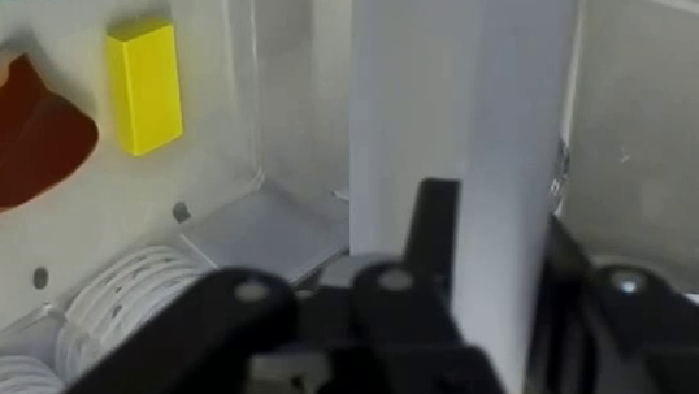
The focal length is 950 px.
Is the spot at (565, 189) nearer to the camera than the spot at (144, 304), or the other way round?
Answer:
spot at (144, 304)
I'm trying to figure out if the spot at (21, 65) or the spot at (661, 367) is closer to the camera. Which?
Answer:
spot at (661, 367)
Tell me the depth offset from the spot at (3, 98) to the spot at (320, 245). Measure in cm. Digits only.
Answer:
17.1
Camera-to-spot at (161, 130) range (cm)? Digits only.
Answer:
45.2
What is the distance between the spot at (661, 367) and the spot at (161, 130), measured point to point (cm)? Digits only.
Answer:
37.2
